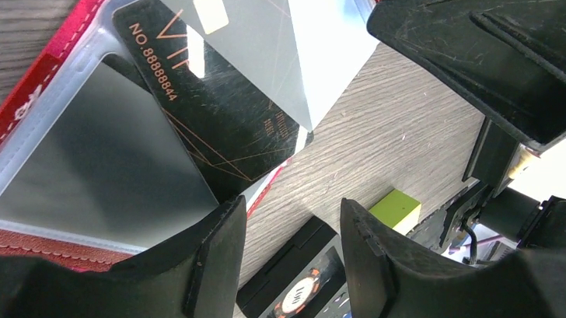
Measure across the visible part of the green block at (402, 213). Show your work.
Actual size ≈ 3.4 cm
Edge pixels: (381, 199), (417, 223)
Size in the image = sqrt((417 - 381)^2 + (223 - 199)^2) = 43 px
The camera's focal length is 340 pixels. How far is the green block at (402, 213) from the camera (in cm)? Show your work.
Depth = focal length * actual size / size in the image = 340 * 3.4 / 43 = 26.9 cm
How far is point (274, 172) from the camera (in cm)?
16.5
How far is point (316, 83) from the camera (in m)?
0.151
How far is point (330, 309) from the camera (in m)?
0.267
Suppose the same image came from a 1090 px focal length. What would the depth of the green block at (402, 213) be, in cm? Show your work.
Depth = focal length * actual size / size in the image = 1090 * 3.4 / 43 = 86.2 cm
